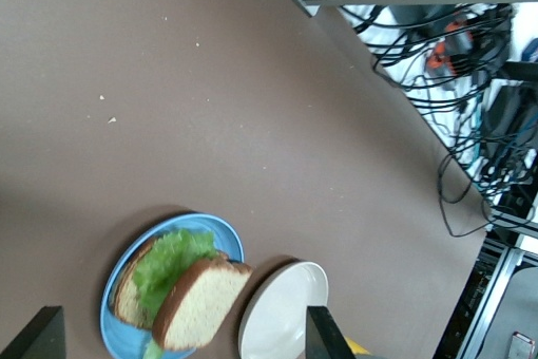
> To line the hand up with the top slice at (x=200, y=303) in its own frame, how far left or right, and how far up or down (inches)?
Shift 0.1 inches left and 5.0 inches down.
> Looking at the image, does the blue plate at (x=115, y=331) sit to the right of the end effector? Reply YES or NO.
NO
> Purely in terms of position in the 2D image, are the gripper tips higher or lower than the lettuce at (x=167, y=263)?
The gripper tips are lower in the 2D image.
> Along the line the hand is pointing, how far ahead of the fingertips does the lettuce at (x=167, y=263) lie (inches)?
I'd say 11.5 inches.
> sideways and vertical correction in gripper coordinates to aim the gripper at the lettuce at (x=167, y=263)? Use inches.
It's 1.6 inches left and 3.2 inches down.
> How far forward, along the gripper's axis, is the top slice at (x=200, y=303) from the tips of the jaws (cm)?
Estimated 28.9 centimeters.
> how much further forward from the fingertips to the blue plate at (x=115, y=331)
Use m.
I'd say 0.286 meters.
